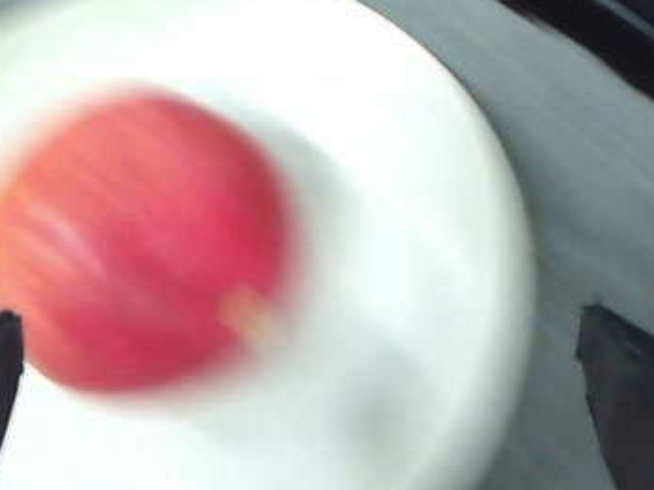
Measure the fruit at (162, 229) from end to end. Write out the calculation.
Real size ≈ 7.4 cm
Endpoints: (8, 307), (275, 173)
Apparent size = sqrt((275 - 8)^2 + (307 - 173)^2) = 299 px
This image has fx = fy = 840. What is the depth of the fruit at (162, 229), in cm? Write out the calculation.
Depth = focal length * real size / apparent size = 840 * 7.4 / 299 = 20.8 cm
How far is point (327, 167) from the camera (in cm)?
26.1
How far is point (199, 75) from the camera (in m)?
0.285
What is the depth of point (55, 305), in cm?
19.8
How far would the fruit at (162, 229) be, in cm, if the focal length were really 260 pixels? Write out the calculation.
Depth = focal length * real size / apparent size = 260 * 7.4 / 299 = 6.4 cm
